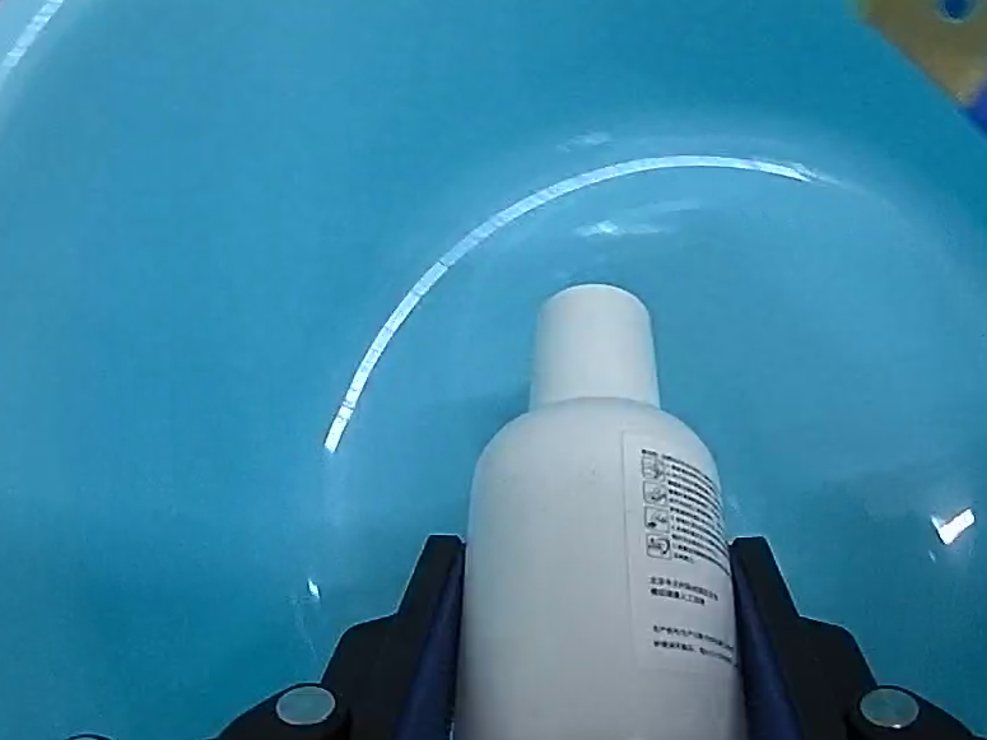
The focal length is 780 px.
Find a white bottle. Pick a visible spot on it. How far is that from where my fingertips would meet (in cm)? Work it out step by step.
Where the fingertips would meet: pixel (595, 560), depth ~ 13.1 cm
White bottle: pixel (599, 618), depth ~ 8.9 cm
Ahead = object depth - fingertip depth = 8.9 - 13.1 = -4.2 cm
Right of the fingertips ~ 0.1 cm
Down from the fingertips ~ -0.4 cm
Straight-line distance = sqrt(ahead**2 + right**2 + down**2) = sqrt((-4.2)**2 + 0.1**2 + (-0.4)**2) = 4.2 cm
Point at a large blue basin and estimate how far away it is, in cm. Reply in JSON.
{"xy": [153, 261], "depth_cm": 12.7}
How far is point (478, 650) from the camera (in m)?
0.093
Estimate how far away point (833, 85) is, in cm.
19.8
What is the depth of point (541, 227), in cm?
20.7
